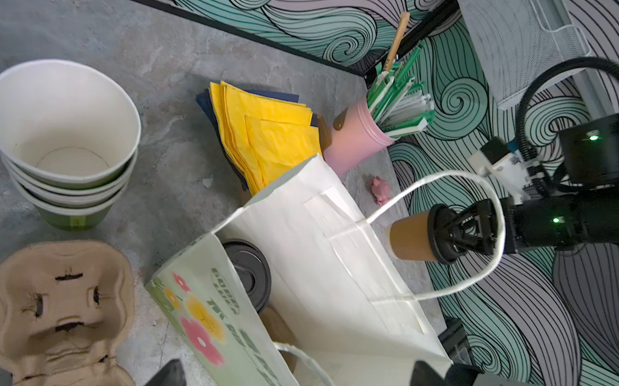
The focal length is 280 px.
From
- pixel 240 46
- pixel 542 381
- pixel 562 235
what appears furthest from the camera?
pixel 542 381

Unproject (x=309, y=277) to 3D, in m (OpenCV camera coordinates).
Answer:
(0.000, 0.086, 0.301)

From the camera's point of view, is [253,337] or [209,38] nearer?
[253,337]

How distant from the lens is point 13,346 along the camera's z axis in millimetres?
225

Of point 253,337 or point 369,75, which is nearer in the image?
point 253,337

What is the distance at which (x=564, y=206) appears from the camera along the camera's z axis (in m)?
0.33

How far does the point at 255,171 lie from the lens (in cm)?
40.2

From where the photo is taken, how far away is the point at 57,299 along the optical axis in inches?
10.61

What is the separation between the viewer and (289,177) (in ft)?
0.69

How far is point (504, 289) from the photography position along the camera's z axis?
71.1 centimetres

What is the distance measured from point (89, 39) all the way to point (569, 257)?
3.164ft

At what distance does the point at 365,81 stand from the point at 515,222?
2.160 feet

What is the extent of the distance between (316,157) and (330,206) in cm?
4.2

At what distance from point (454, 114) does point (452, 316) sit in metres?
0.52

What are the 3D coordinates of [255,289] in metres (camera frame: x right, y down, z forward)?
(-0.059, 0.099, 0.301)

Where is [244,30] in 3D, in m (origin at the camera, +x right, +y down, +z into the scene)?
(-0.150, -0.346, 0.664)

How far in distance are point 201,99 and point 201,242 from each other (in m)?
0.32

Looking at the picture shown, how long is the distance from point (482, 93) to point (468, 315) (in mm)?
544

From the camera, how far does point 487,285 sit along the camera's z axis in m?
0.74

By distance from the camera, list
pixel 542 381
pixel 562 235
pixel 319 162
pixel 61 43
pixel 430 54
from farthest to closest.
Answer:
pixel 430 54
pixel 542 381
pixel 61 43
pixel 562 235
pixel 319 162

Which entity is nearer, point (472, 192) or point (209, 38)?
point (209, 38)

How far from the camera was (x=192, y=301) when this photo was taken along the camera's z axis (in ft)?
0.79

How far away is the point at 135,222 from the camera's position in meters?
0.37
